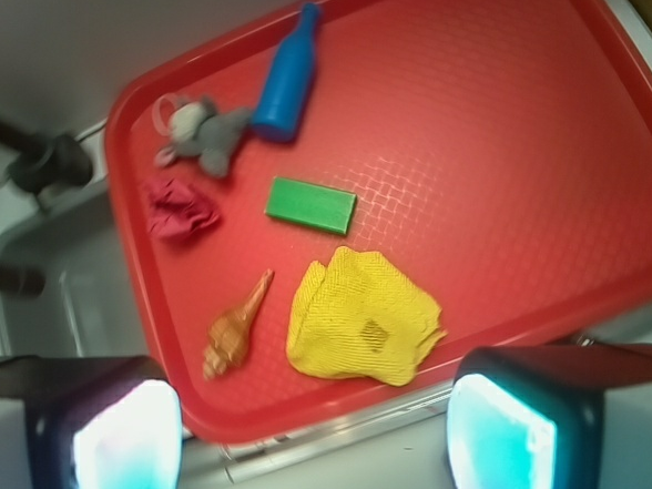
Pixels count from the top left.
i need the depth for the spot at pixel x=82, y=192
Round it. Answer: 36 cm
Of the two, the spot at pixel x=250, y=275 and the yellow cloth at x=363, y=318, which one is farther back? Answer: the spot at pixel x=250, y=275
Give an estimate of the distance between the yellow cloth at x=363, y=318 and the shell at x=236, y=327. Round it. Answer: 11 cm
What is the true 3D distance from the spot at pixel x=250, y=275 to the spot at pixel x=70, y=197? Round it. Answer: 22 cm
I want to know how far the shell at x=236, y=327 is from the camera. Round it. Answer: 30 cm
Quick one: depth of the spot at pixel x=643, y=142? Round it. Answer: 30 cm
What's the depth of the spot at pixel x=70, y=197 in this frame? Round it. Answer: 36 cm
